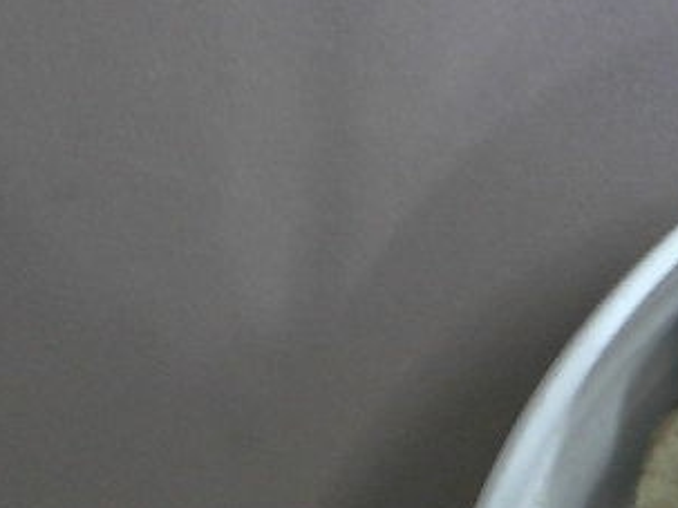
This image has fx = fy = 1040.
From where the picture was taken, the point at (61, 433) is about 15.5 cm away.
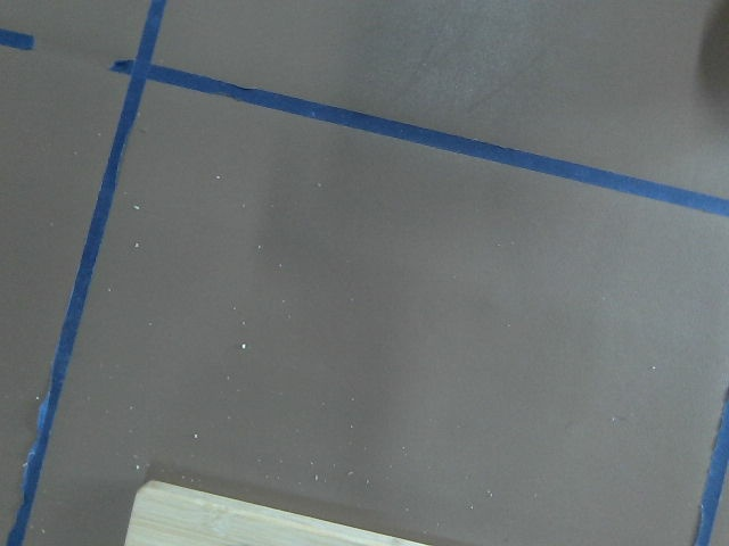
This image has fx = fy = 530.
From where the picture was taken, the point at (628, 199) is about 31.9 cm away.
